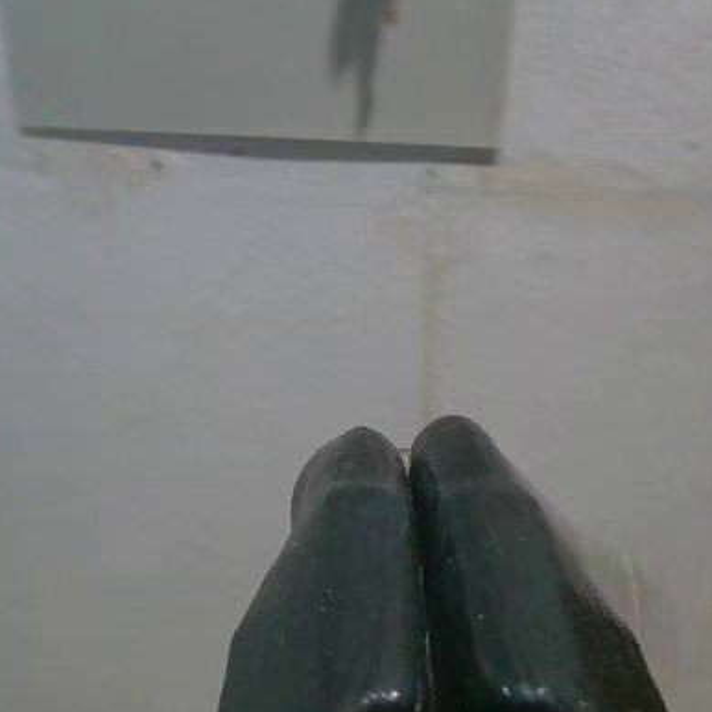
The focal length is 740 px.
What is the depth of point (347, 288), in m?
0.447
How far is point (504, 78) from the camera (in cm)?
38.0
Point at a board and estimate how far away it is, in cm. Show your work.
Position in the image: (257, 63)
Edges: (8, 71), (506, 71)
Size in pixels = 506 - 8 = 498 px
Physical size ≈ 29.0 cm
Distance = focal length * physical size / size in pixels = 740 * 29.0 / 498 = 43.1 cm
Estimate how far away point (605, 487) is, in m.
0.461
